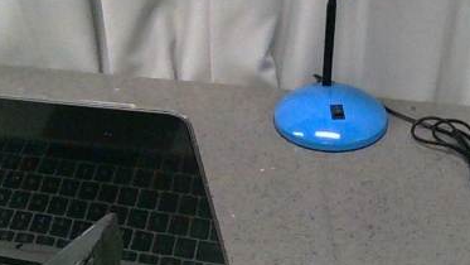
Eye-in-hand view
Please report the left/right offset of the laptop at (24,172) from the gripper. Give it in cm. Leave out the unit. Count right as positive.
-16.3
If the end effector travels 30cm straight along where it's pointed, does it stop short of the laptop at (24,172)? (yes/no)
No
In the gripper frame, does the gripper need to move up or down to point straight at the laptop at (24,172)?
down
